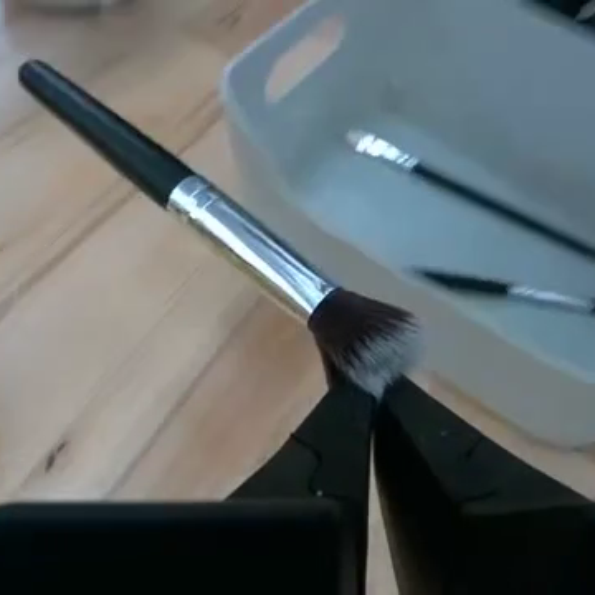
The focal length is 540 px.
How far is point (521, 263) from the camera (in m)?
0.26
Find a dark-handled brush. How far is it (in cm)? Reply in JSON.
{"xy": [463, 283], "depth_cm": 24.7}
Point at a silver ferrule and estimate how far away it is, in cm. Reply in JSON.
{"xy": [367, 142], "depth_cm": 28.2}
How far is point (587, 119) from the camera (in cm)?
24.5
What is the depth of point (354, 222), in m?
0.26
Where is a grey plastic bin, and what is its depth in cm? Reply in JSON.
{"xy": [529, 106], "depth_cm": 25.5}
